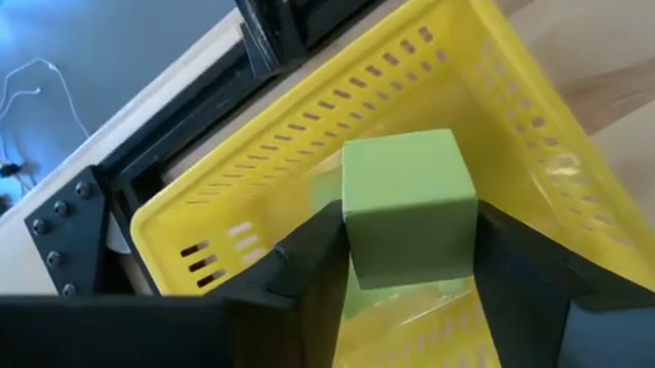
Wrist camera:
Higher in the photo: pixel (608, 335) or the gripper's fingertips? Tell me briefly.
The gripper's fingertips are higher in the photo.
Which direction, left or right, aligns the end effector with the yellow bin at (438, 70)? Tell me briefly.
right
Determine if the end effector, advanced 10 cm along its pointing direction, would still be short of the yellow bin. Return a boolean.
false
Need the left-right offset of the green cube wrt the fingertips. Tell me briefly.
Just about 0.3 cm to the left.
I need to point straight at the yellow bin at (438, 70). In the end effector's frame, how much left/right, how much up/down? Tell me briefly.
It's 1.5 cm to the right and 3.2 cm up.
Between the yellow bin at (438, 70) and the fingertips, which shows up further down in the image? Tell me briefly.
The fingertips are further down in the image.
